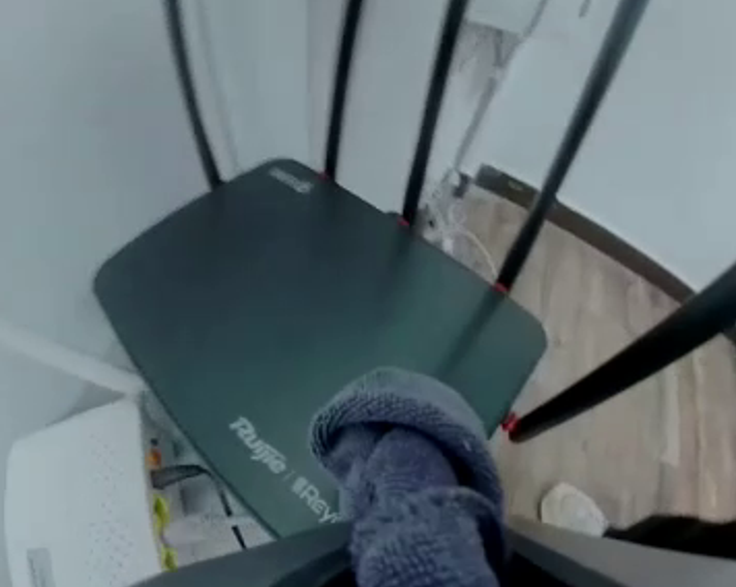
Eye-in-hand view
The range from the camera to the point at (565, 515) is 16 in.
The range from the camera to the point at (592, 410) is 23 in.
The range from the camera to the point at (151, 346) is 6 in.
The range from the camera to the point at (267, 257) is 8 in.
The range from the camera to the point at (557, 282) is 32 in.
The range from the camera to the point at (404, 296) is 7 in.
